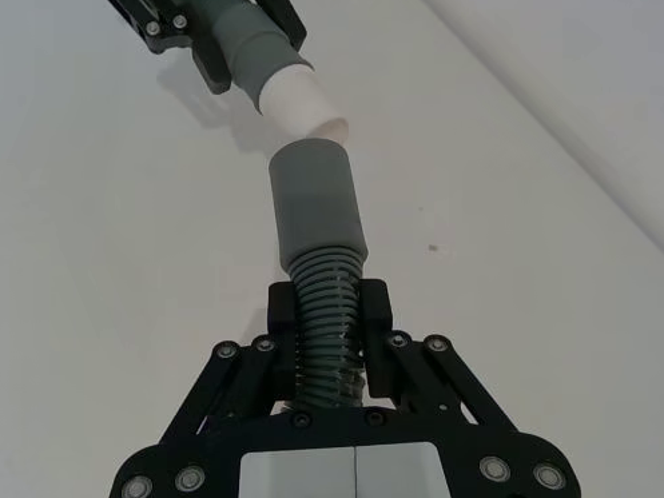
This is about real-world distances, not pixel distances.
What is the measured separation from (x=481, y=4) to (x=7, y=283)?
42.2 centimetres

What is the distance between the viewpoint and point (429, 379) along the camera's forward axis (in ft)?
0.46

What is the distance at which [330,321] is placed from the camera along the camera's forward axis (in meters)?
0.16

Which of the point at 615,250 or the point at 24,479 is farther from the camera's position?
the point at 615,250

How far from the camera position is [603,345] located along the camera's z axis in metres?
0.33

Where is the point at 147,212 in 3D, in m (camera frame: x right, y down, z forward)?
(-0.113, -0.022, 0.315)

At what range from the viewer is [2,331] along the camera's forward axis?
10.51 inches

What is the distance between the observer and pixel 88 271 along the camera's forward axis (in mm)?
291

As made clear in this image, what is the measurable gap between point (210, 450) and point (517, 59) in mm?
430

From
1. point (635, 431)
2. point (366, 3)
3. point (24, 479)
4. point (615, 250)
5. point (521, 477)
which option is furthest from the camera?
point (366, 3)

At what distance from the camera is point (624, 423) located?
306 millimetres

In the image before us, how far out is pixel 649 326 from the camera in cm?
34.2

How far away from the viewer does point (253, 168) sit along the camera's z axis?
1.129 feet

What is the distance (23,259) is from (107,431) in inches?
4.38

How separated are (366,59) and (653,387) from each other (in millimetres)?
301

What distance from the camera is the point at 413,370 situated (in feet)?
0.47

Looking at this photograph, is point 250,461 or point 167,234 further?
point 167,234

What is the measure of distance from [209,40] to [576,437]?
0.909 feet

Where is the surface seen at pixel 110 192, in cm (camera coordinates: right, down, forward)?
(-13.7, -3.5, 31.8)

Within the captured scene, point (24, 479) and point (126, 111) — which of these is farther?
point (126, 111)

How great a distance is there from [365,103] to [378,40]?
0.07 metres

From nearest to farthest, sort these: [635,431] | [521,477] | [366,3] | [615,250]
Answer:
1. [521,477]
2. [635,431]
3. [615,250]
4. [366,3]

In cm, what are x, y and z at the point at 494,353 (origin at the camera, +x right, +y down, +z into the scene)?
(9.5, 6.1, 31.2)
